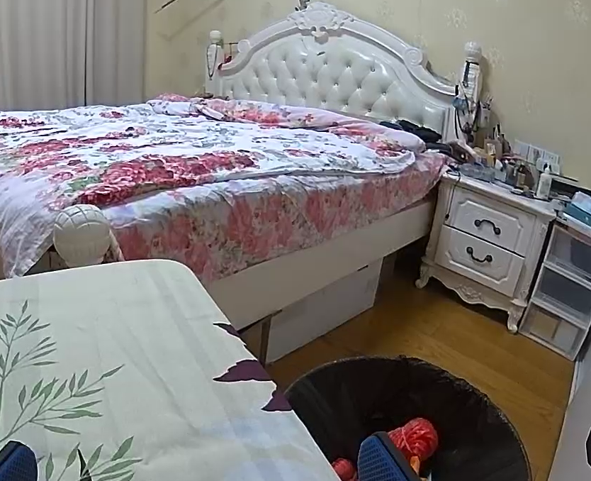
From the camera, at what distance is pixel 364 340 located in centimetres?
153.6

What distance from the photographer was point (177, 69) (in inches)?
128.68

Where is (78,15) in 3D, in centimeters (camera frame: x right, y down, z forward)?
(-140.9, -171.2, 256.5)

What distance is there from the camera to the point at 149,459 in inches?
8.85

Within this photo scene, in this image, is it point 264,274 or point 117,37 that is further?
point 117,37

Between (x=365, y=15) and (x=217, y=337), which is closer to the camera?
(x=217, y=337)

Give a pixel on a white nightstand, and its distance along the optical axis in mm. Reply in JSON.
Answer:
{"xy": [487, 232], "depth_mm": 1750}

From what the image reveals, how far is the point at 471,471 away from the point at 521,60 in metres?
2.12

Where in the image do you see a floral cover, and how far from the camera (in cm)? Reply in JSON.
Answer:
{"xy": [190, 175], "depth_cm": 89.0}

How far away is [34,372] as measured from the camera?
0.892 ft

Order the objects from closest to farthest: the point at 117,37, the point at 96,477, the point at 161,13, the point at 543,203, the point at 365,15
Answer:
the point at 96,477
the point at 543,203
the point at 365,15
the point at 117,37
the point at 161,13

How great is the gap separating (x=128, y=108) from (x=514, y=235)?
2035 millimetres

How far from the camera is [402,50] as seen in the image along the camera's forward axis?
2168 mm

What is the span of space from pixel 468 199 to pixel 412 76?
0.80 metres

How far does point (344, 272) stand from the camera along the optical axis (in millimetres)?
1421

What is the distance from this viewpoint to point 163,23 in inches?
123.90

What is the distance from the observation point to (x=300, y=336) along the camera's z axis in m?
1.41

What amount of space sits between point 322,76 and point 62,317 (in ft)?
7.87

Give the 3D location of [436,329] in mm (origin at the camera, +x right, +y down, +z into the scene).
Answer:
(585, 331, 1683)
